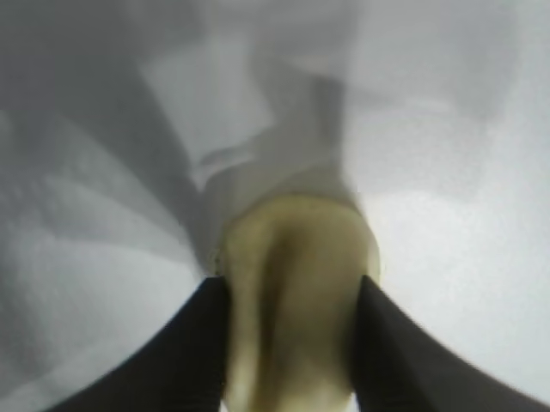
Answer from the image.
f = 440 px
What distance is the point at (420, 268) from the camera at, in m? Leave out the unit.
0.14

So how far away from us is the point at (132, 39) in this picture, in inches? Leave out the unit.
4

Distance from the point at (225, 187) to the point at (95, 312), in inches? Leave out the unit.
3

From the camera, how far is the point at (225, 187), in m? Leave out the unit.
0.13

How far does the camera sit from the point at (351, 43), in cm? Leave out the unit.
11

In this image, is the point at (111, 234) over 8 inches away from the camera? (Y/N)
N

